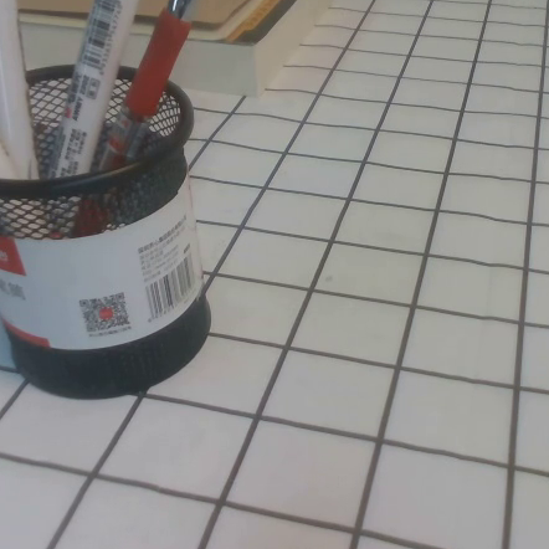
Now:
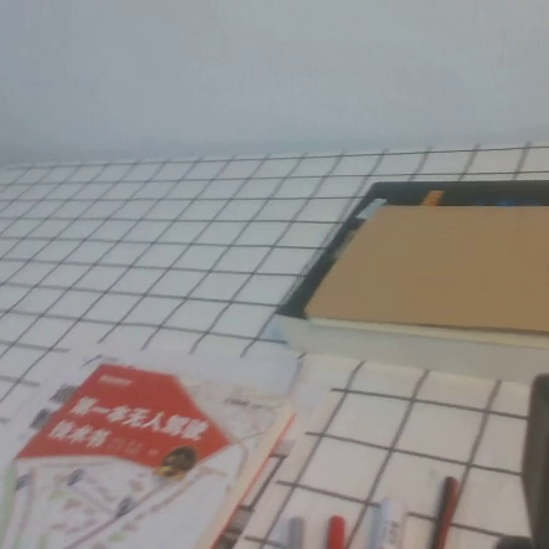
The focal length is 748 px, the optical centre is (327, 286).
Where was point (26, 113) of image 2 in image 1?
out of view
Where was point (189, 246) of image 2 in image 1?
out of view
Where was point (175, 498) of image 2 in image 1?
out of view
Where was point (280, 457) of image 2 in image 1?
out of view
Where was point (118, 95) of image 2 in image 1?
out of view
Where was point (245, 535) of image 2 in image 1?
out of view
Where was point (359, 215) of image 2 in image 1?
out of view
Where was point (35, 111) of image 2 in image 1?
out of view
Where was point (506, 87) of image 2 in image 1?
out of view
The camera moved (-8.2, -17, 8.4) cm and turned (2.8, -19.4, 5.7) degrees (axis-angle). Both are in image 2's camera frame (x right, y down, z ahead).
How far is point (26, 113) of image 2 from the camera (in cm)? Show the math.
Match in image 1: out of view, so can't triangulate
Estimated depth: about 97.7 cm
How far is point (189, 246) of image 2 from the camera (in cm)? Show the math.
Match in image 1: out of view, so can't triangulate
Estimated depth: about 72.7 cm
